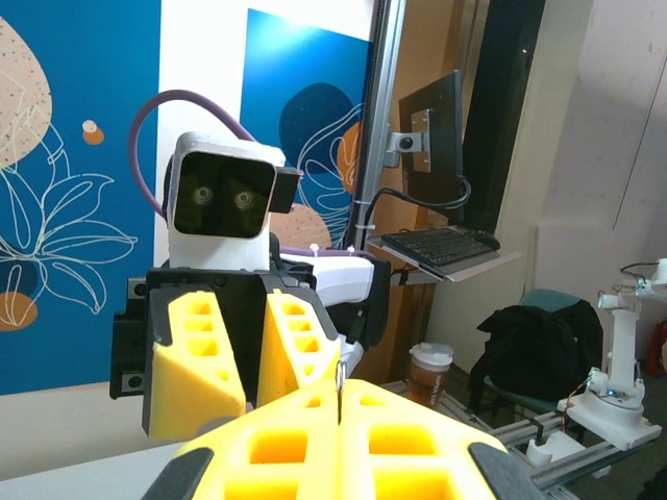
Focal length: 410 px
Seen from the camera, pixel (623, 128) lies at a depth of 2.31m.
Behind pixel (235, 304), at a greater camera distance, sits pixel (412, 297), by 1.01m.
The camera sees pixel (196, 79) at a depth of 0.62m.
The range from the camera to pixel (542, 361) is 1.65m.
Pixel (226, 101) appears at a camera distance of 0.65m.
